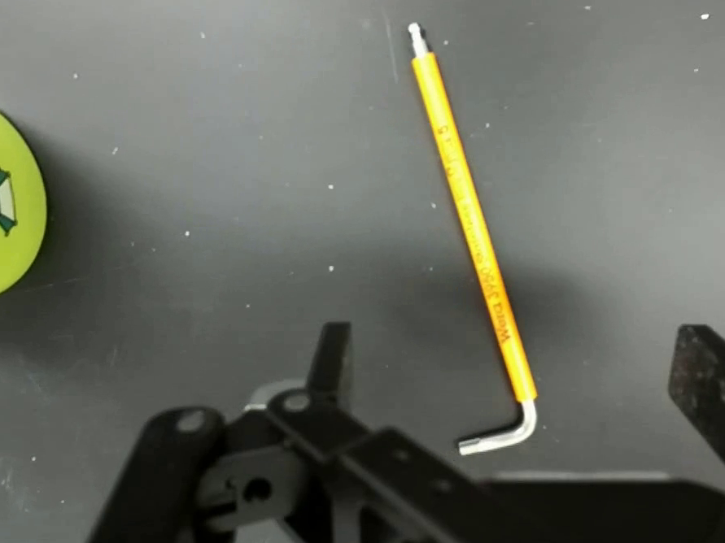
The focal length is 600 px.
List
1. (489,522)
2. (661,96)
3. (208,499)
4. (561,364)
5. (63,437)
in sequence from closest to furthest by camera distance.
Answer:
1. (489,522)
2. (208,499)
3. (661,96)
4. (561,364)
5. (63,437)

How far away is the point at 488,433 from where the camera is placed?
236mm

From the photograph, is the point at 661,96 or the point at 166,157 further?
the point at 166,157

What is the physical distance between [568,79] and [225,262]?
5.63 inches

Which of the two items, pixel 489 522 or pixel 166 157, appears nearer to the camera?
pixel 489 522

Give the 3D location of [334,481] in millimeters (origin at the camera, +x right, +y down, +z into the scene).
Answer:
(-4, 34, 95)

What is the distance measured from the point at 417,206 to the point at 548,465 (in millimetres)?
117

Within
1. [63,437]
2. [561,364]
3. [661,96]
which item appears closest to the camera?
[661,96]

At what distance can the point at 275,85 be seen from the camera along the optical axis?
0.22 m

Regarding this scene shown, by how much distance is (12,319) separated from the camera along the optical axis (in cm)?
24.9

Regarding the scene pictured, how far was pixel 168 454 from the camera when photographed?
0.329ft

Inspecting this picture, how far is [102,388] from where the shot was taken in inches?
9.86

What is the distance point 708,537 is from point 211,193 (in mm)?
194

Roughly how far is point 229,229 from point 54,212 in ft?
0.22

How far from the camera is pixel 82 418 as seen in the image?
254 millimetres

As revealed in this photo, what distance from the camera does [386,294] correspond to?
229 millimetres

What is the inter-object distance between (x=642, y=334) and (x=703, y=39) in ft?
0.35

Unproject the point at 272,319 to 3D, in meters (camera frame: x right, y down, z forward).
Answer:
(-0.035, 0.019, 0.236)

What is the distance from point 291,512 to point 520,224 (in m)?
0.14

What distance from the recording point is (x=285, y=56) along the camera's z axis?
0.22 metres

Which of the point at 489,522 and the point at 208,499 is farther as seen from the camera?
the point at 208,499

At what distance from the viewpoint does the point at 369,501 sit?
0.290ft

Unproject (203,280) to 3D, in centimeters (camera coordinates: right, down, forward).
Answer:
(-6.1, 0.4, 23.6)
